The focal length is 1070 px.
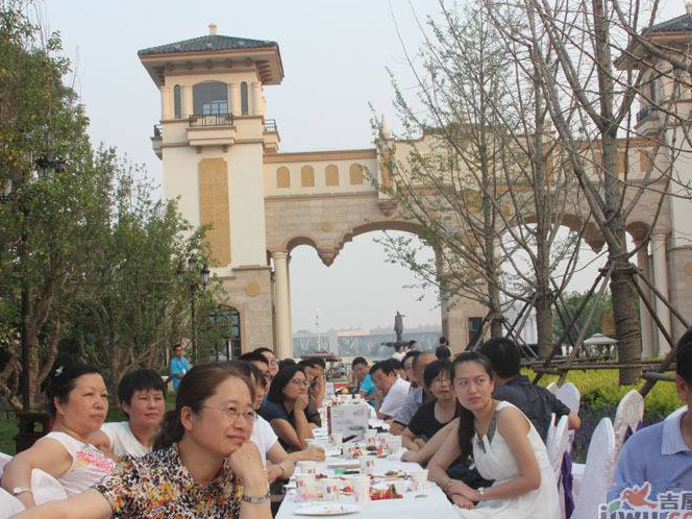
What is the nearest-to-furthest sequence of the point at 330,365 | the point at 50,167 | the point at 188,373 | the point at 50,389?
1. the point at 188,373
2. the point at 50,389
3. the point at 50,167
4. the point at 330,365

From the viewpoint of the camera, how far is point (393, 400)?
1105 cm

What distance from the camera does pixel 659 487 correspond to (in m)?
3.22

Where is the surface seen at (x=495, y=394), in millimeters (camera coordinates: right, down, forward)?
(828, 747, 5975)

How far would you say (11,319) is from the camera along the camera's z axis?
17791 mm

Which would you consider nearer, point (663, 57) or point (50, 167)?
point (663, 57)

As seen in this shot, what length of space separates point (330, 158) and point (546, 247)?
74.8 ft

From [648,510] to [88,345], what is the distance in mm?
25229

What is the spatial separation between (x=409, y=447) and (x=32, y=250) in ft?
23.4

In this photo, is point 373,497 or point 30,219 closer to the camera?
point 373,497

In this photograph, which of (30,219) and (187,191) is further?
(187,191)

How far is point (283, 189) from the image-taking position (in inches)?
1471

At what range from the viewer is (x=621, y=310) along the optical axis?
435 inches

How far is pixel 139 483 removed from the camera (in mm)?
2897

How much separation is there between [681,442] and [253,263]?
33715mm

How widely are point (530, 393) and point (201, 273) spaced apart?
18.9 meters

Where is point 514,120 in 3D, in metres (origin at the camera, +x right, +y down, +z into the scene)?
(2.56, -2.12, 16.32)

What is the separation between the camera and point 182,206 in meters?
36.4

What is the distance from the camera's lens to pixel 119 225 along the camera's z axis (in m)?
22.6

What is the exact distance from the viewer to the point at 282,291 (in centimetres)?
3684

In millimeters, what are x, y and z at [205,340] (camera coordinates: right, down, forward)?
(-3737, 2152, 28596)

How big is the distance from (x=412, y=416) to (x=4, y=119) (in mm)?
7147

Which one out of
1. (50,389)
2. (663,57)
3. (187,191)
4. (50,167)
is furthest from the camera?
(187,191)
